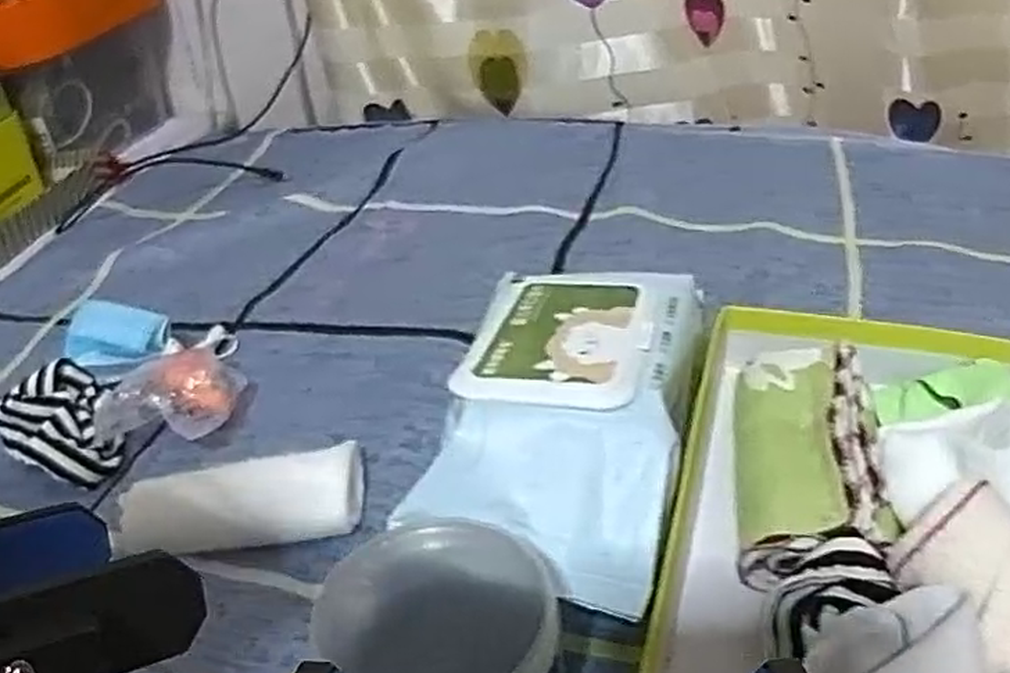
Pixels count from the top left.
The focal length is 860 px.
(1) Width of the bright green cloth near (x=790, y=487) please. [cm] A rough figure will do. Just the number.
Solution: 4
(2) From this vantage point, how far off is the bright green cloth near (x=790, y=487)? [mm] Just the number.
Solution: 291
